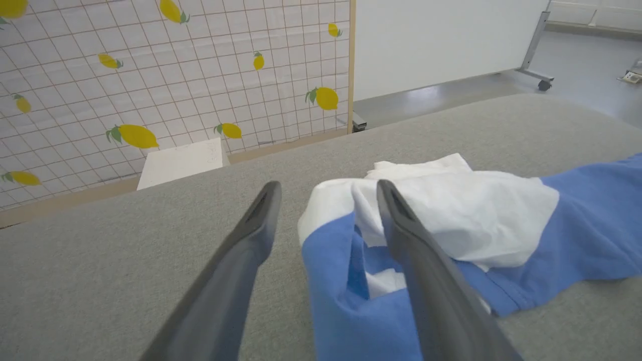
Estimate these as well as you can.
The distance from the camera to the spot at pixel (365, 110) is 116.8cm.
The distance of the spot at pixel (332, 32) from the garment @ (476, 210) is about 70.7cm.
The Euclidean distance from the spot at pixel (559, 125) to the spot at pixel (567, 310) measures 32.9cm.
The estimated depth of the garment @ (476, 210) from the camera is 17.2cm.
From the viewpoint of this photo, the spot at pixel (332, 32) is 72.0cm away.
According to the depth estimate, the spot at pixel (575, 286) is 18.1cm from the camera.
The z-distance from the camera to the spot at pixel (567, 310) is 16.9cm.
